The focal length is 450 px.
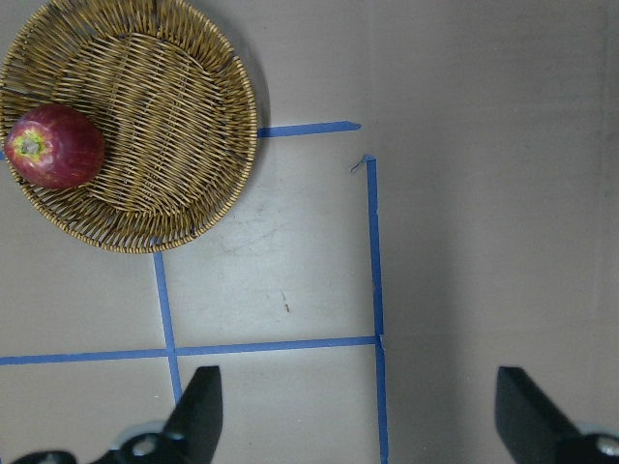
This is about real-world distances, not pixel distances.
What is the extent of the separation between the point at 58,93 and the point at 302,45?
0.796 feet

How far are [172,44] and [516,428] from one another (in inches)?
16.97

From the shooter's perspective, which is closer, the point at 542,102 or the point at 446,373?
the point at 542,102

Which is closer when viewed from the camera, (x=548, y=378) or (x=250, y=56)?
(x=250, y=56)

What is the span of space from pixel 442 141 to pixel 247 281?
25.0 cm

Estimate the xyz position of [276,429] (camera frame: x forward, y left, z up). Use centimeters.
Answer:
(52.0, 4.8, -22.8)

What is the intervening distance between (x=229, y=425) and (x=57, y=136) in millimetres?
354

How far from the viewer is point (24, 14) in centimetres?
43.4

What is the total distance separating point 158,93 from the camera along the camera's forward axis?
1.450ft

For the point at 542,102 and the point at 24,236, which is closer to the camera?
the point at 542,102

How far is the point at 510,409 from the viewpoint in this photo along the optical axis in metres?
0.13

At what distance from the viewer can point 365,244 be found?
47.7cm

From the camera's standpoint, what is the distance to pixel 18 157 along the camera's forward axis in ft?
1.24

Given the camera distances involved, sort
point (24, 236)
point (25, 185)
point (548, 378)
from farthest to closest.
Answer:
point (548, 378), point (24, 236), point (25, 185)

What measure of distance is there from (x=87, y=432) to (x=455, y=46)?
584 millimetres

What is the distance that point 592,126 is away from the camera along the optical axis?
0.45m

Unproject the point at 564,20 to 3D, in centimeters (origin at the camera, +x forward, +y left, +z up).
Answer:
(42.9, -23.5, 20.2)

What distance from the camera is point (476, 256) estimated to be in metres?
0.48

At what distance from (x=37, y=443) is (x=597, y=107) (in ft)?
2.36

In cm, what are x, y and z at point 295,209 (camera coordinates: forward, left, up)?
(47.0, 2.3, 2.4)

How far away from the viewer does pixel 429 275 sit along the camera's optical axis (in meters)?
0.48

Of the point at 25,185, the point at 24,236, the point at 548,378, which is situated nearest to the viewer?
the point at 25,185

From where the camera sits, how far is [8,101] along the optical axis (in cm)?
42.2
